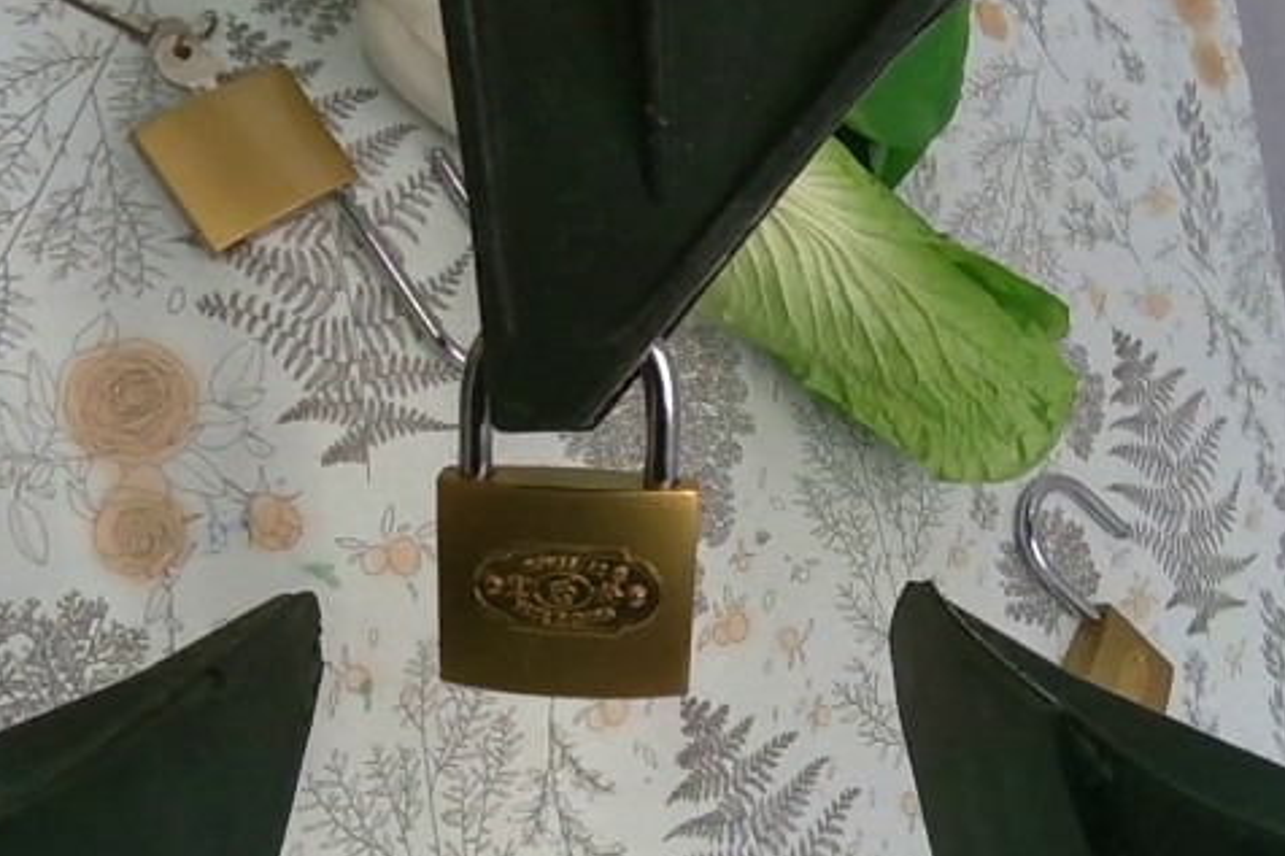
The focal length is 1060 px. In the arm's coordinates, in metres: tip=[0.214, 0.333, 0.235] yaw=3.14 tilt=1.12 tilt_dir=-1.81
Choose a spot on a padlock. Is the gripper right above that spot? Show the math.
Padlock: pixel (565, 584)
Going straight down, the gripper lands at: (606, 615)
Error right in the picture ≈ -0.006 m
Error up in the picture ≈ 0.004 m
Picture right, in the arm's axes = (cos(yaw), sin(yaw)) = (cos(3.14), sin(3.14)) = (-1.000, 0.002)
Picture up, in the arm's axes = (-sin(yaw), cos(yaw)) = (-0.002, -1.000)
Move = error right × picture right + error up × picture up = -0.006 × (-1.000, 0.002) + 0.004 × (-0.002, -1.000) = (0.006, -0.004) m
Goal = tip + move = (0.214, 0.333) + (0.006, -0.004) = (0.220, 0.329) m
Distance to move = √(0.006² + (-0.004)²) = 0.007 m
Lined up (within 0.02 m)? 0.007 < 0.02, so yes
